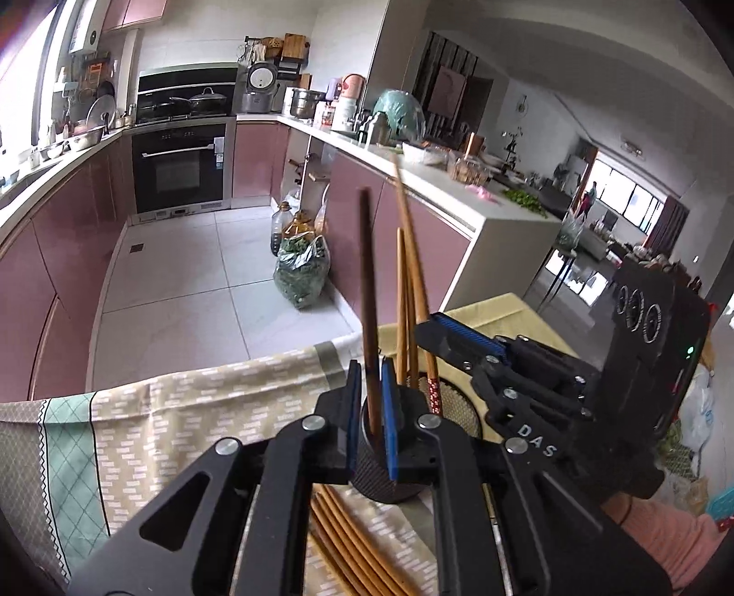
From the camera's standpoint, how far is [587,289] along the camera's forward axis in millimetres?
3078

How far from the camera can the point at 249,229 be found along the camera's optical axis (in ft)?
6.185

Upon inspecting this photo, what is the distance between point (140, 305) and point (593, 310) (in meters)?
4.280

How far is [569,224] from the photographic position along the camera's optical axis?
1911mm

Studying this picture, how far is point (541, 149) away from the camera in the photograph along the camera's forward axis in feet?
13.404

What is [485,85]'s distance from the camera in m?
3.092

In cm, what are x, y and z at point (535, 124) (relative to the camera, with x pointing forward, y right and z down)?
(366.4, 291.7, -301.5)

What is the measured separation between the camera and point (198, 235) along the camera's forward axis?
1.698 m

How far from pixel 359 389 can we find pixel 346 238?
1.177m

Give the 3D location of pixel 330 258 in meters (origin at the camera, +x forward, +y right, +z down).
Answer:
(1.418, -0.199, -0.188)

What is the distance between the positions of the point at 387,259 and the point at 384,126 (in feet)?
2.191

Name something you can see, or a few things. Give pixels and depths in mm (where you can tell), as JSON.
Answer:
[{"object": "black mesh cylindrical holder", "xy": [373, 475]}, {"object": "patterned tablecloth", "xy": [191, 413], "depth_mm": 217}, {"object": "dark brown chopstick", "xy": [368, 293]}]

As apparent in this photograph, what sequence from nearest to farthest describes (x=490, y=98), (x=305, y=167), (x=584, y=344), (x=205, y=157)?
(x=305, y=167)
(x=205, y=157)
(x=584, y=344)
(x=490, y=98)

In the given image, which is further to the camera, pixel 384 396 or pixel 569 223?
pixel 569 223

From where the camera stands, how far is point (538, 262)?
100.2 centimetres

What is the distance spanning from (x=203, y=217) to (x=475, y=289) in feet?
6.710

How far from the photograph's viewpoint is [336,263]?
4.532 feet

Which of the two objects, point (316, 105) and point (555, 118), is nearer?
point (316, 105)
